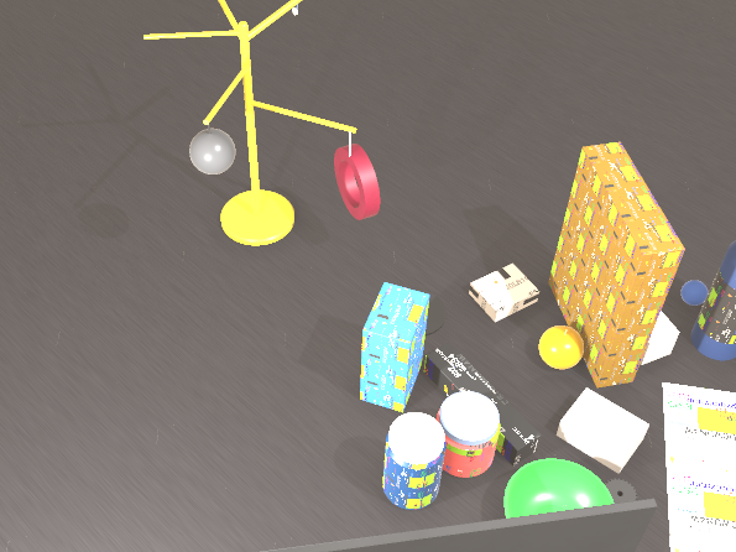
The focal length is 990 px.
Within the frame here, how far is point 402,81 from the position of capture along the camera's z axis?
1925 millimetres

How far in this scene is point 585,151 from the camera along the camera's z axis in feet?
4.48

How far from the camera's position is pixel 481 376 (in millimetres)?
1408

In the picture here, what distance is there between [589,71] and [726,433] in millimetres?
838

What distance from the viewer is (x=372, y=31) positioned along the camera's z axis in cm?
203.3

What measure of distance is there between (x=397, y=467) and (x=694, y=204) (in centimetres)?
79.5

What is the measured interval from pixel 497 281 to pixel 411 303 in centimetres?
25.8

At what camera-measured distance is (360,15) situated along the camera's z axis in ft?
6.79

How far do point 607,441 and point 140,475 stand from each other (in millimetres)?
636

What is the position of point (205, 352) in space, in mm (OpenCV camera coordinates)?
(-244, 114, 1472)

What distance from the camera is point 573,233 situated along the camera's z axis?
145.2 cm

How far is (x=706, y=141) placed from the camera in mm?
1827

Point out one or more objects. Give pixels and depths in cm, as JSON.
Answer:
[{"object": "jar", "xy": [469, 433], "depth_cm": 128.1}, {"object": "box", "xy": [504, 292], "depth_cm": 153.4}]

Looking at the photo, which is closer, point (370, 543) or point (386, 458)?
point (370, 543)

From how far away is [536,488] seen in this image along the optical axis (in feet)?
4.34

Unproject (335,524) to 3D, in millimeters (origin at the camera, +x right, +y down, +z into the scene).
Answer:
(-42, 326, 1292)
